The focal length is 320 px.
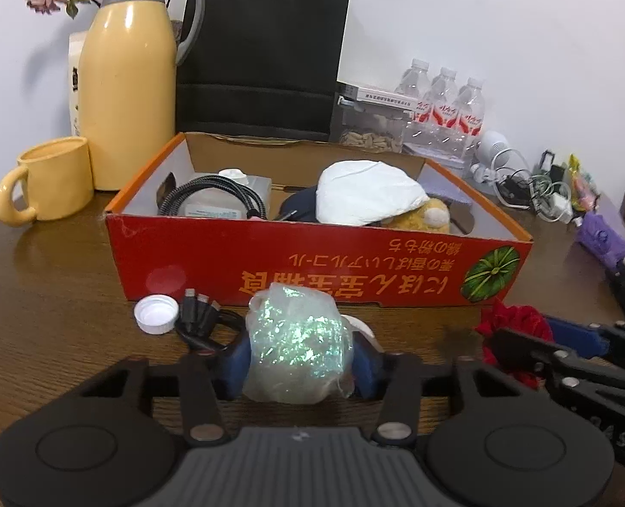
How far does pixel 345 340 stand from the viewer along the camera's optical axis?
134 millimetres

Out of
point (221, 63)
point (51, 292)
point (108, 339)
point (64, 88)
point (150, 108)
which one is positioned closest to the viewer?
point (108, 339)

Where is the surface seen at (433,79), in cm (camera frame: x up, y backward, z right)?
(34.3, -53.1, 24.1)

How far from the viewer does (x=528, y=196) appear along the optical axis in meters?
0.577

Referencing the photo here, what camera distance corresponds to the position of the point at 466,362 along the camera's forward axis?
0.093 m

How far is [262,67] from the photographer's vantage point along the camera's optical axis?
423 mm

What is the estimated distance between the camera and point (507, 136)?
603 mm

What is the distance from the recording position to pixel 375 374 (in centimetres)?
10.1

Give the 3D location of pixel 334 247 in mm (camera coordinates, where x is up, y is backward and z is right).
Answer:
(4, -196, 13)

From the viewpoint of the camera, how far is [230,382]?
9.8 centimetres

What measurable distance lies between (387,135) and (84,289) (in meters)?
0.457

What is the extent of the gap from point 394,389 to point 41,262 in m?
0.304

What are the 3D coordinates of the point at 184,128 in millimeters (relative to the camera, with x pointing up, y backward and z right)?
(201, -456, -203)

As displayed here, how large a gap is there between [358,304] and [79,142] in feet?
1.213

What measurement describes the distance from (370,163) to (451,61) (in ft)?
1.441

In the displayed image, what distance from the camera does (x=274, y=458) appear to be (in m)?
0.049

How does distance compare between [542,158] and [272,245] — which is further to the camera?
[542,158]

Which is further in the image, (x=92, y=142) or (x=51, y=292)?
(x=92, y=142)

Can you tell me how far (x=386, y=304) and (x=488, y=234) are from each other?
0.460ft

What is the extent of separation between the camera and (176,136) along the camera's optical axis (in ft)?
1.058

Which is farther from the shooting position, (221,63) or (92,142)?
(221,63)

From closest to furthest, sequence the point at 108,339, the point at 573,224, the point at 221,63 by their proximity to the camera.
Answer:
the point at 108,339 → the point at 221,63 → the point at 573,224

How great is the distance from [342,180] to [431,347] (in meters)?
0.152
